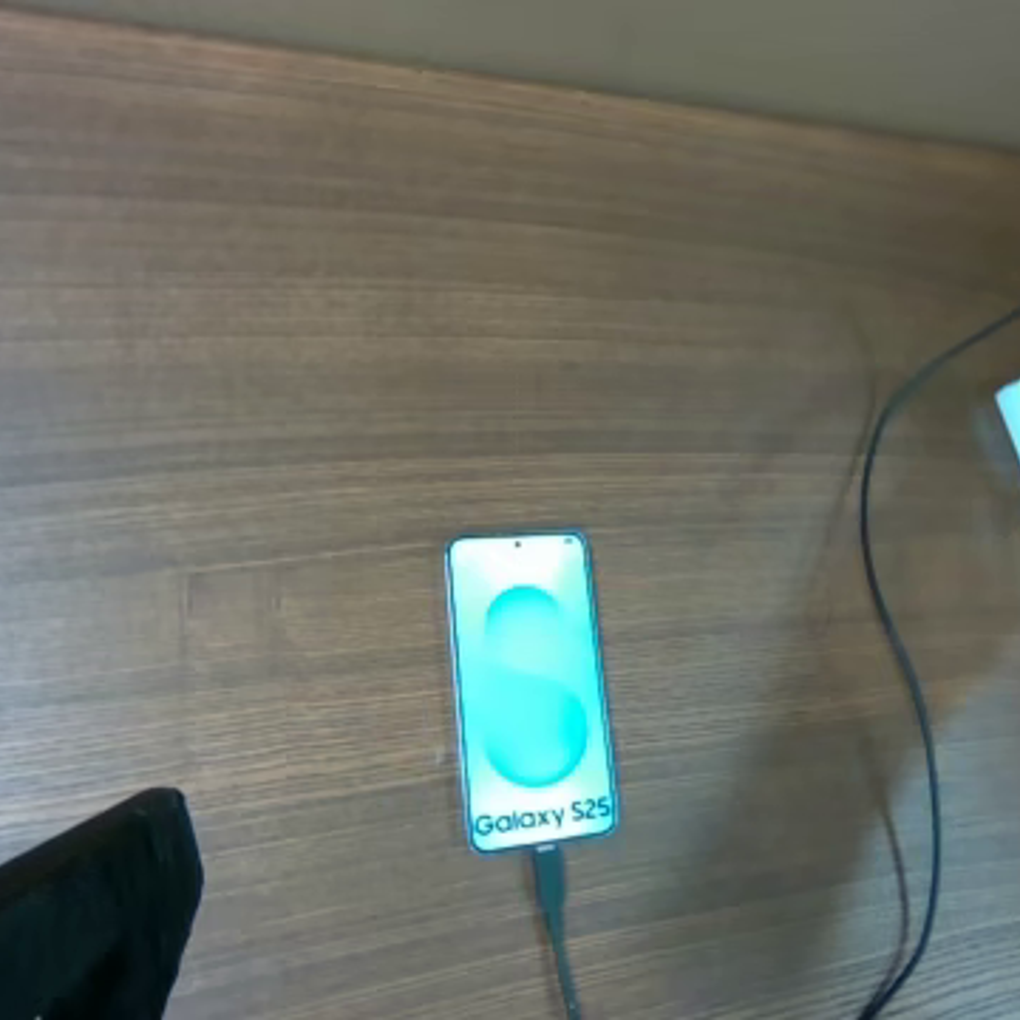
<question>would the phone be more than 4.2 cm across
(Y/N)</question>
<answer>Y</answer>
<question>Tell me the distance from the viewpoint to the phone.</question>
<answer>42.8 cm</answer>
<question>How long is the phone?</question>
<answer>14.5 cm</answer>
